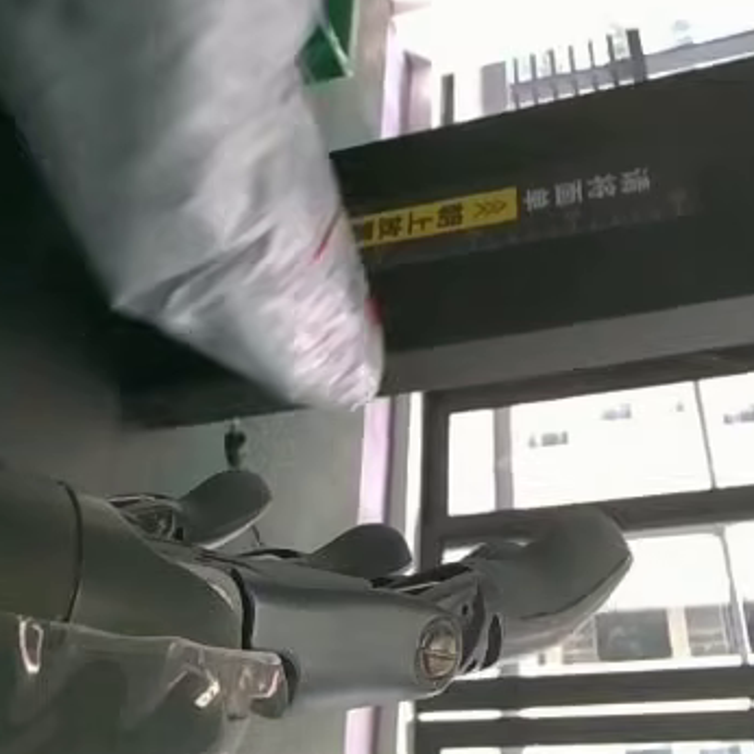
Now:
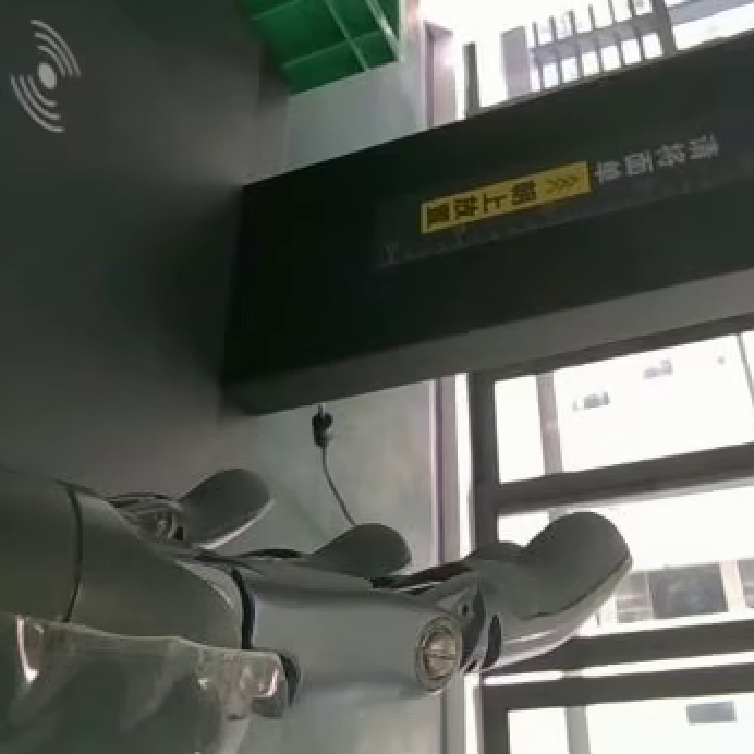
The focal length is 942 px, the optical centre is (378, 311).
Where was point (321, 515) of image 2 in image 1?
hidden
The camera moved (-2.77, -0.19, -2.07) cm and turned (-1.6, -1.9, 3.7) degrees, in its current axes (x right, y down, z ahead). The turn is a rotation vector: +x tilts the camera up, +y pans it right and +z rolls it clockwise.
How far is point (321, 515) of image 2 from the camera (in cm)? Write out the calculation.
Same point in image 1: hidden, so can't triangulate
Depth ≈ 61.9 cm
